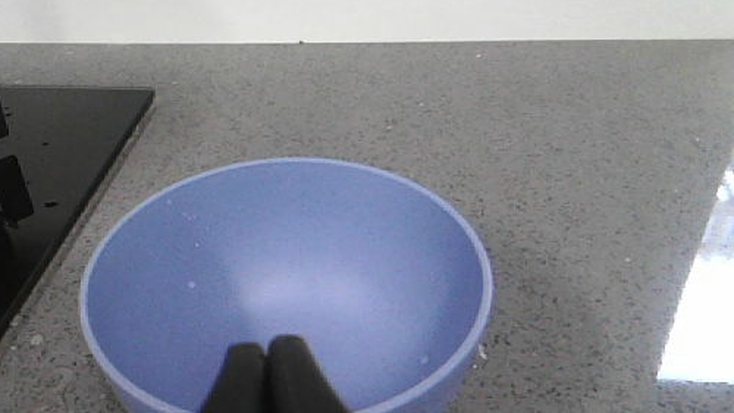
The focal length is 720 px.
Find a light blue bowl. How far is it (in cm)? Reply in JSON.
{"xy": [333, 253], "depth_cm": 33.5}
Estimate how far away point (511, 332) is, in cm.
32.9
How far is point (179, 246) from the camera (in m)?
0.318
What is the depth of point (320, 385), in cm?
9.6
